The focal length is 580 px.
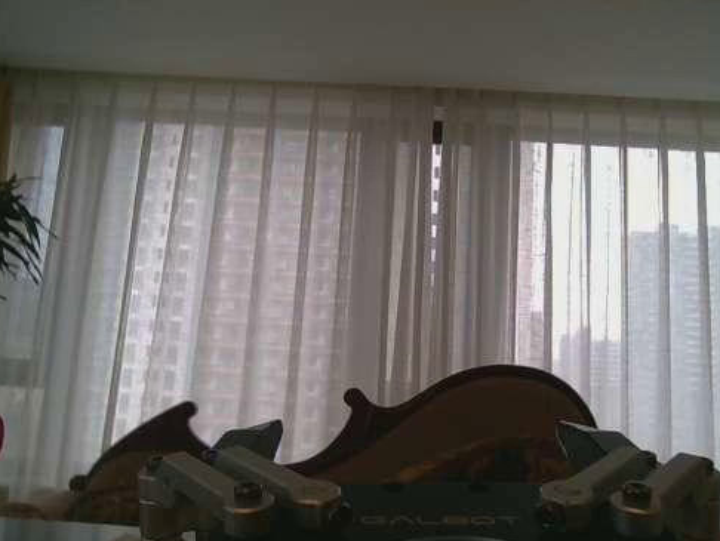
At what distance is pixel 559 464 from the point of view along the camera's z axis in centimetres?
150.2

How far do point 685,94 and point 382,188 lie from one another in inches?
52.15

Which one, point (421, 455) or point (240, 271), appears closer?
point (421, 455)

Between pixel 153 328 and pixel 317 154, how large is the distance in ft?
3.450

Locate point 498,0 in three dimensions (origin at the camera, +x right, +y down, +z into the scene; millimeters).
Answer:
(443, -858, 1859)

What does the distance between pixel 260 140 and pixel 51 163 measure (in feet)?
3.177

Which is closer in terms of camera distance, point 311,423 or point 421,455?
point 421,455

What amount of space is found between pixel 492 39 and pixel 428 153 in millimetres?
660

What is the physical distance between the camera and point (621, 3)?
1.802 meters

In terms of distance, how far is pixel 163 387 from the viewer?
2.488 metres

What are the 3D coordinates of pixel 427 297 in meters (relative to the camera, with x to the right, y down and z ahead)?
(0.295, 0.118, 2.513)

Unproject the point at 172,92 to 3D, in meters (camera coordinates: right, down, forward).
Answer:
(-0.866, -0.823, 2.781)

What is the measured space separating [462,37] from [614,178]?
3.279 ft

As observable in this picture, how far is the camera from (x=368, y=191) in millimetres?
2622

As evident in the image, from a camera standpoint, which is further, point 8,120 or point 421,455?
point 8,120

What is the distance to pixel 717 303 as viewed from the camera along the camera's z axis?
7.903 feet

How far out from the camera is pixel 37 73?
9.090 feet

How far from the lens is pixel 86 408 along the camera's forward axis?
2.494 m

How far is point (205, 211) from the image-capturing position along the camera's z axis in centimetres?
264.5

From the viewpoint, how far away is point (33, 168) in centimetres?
275.5

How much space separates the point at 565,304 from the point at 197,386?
1.616 metres
